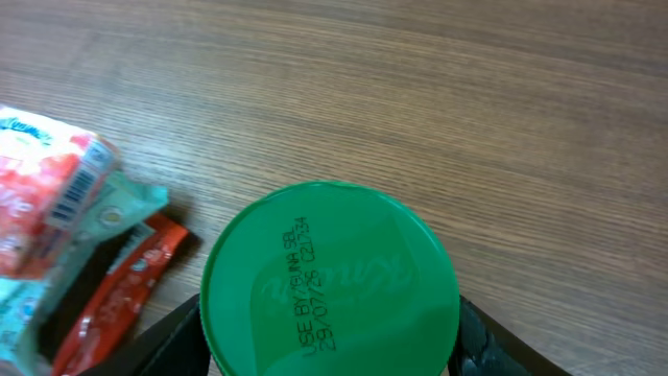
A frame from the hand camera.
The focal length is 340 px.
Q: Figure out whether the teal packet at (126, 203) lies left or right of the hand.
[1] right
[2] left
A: 2
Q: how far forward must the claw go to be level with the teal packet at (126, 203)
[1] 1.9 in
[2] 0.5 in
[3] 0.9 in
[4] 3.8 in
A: 4
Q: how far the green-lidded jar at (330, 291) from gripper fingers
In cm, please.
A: 1.6 cm
